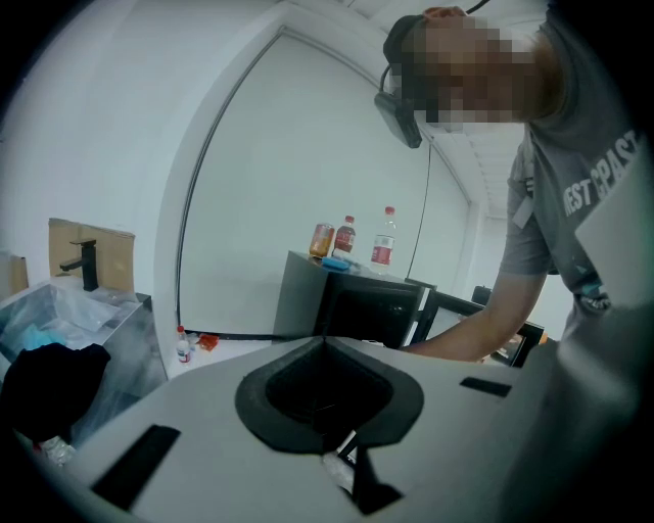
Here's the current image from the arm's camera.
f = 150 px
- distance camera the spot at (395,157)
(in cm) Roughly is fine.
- Approximately 106 cm.
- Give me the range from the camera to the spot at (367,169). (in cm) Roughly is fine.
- Roughly 95 cm.
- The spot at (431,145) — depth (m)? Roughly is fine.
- Somewhere near 1.29 m.
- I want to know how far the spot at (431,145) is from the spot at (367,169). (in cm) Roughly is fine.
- Best guess: 117 cm.
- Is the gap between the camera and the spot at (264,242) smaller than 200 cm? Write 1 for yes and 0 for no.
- 1
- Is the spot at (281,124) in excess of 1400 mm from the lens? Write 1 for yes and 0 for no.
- 0
